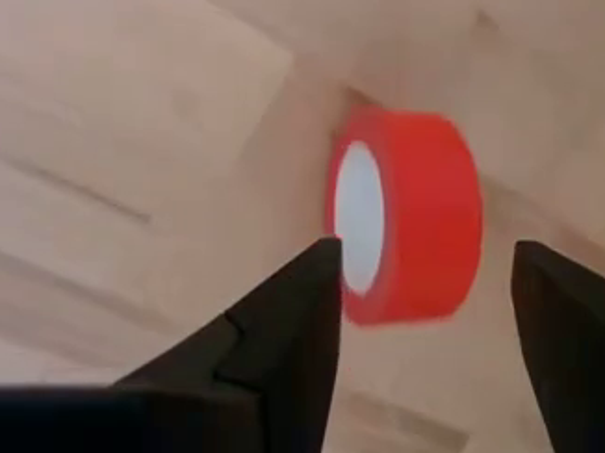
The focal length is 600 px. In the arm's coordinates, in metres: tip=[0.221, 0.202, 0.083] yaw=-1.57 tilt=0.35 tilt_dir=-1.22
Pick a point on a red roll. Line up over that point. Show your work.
Red roll: pixel (403, 179)
Spot straight below the gripper: (311, 156)
Offset right in the picture ~ 0.011 m
Offset up in the picture ~ 0.006 m (measured in the arm's xy plane; from this camera angle, the point appears below the landing spot)
Picture right, in the arm's axes = (cos(yaw), sin(yaw)) = (cos(-1.57), sin(-1.57)) = (0.001, -1.000)
Picture up, in the arm's axes = (-sin(yaw), cos(yaw)) = (1.000, 0.001)
Move = offset right * picture right + offset up * picture up = 0.011 * (0.001, -1.000) + 0.006 * (1.000, 0.001) = (0.006, -0.011) m
Goal = tip + move = (0.221, 0.202) + (0.006, -0.011) = (0.227, 0.191) m
Distance to move = sqrt(0.006**2 + (-0.011)**2) = 0.013 m
Already lined up (within 0.02 m)? 0.013 < 0.02, so yes
